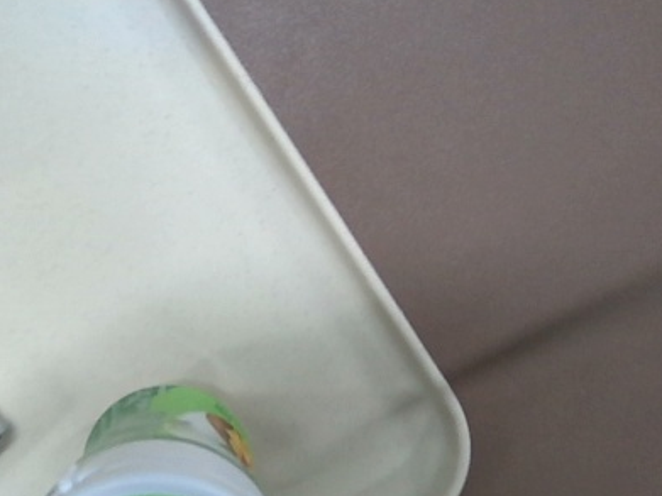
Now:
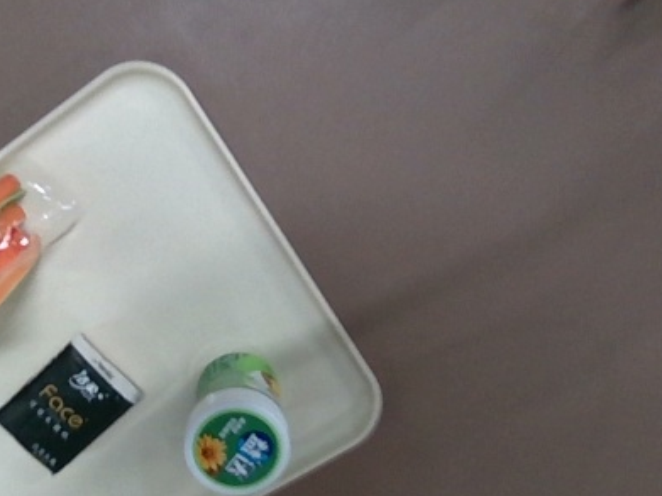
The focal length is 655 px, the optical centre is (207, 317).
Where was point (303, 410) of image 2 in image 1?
[317, 466]
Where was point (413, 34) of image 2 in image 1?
out of view
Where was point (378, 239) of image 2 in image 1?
[462, 121]
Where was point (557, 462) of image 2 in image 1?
out of view
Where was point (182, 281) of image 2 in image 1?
[79, 212]
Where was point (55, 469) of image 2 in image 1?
out of view
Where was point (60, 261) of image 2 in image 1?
out of view
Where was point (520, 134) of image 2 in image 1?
out of view
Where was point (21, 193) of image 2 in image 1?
out of view
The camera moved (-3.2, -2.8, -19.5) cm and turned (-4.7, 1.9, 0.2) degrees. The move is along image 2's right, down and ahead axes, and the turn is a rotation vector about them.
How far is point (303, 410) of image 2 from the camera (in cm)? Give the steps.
Same point in image 1: (317, 466)
Lens distortion: small
Corrected for the turn = (317, 466) rotated by (4.7, -1.9, -0.2) degrees = (294, 409)
Parallax in x = 294 - 303 = -9 px, too small to triangulate
Depth by eye ≈ 41.3 cm
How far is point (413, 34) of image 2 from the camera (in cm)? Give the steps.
Same point in image 1: out of view, so can't triangulate
Depth by eye ≈ 35.3 cm
